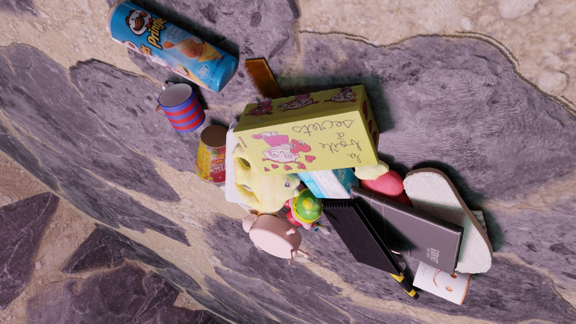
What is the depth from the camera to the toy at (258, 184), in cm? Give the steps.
Edges: (232, 155), (298, 191)
Real span parallel to the image plane ≈ 15.6 cm
Span in pixels = √((298 − 232)² + (191 − 155)²) = 75 px
Focal length ≈ 410 px
Depth = focal length × real span ÷ span in pixels = 410 × 15.6 ÷ 75 = 85.3 cm
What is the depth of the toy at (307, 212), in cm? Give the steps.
Edges: (288, 199), (330, 233)
Real span parallel to the image plane ≈ 12.0 cm
Span in pixels = √((330 − 288)² + (233 − 199)²) = 54 px
Depth = focal length × real span ÷ span in pixels = 410 × 12.0 ÷ 54 = 91.1 cm
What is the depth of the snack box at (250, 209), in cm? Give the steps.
Edges: (219, 187), (302, 185)
Real span parallel to the image plane ≈ 21.5 cm
Span in pixels = √((302 − 219)² + (187 − 185)²) = 83 px
Depth = focal length × real span ÷ span in pixels = 410 × 21.5 ÷ 83 = 106.2 cm
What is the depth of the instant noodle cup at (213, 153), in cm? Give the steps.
Edges: (212, 124), (209, 182)
Real span parallel to the image plane ≈ 13.3 cm
Span in pixels = √((212 − 209)² + (182 − 124)²) = 58 px
Depth = focal length × real span ÷ span in pixels = 410 × 13.3 ÷ 58 = 94.0 cm
